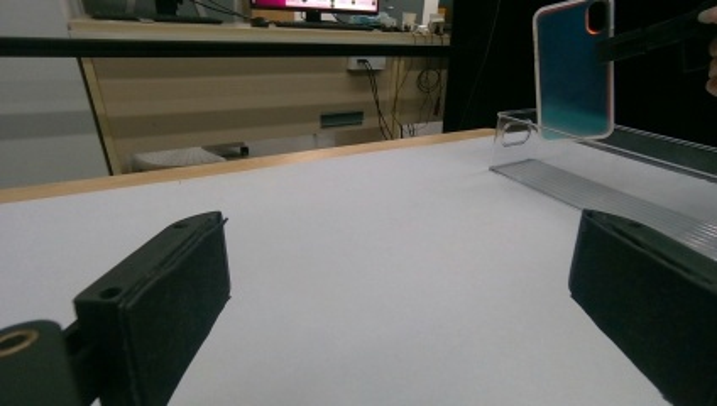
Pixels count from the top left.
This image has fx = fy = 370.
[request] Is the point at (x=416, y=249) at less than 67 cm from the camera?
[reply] yes
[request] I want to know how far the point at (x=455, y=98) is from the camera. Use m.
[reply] 1.458
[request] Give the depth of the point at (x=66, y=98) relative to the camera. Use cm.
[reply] 110.2
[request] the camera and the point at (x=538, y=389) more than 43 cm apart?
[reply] no
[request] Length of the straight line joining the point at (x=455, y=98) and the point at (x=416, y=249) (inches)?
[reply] 50.8
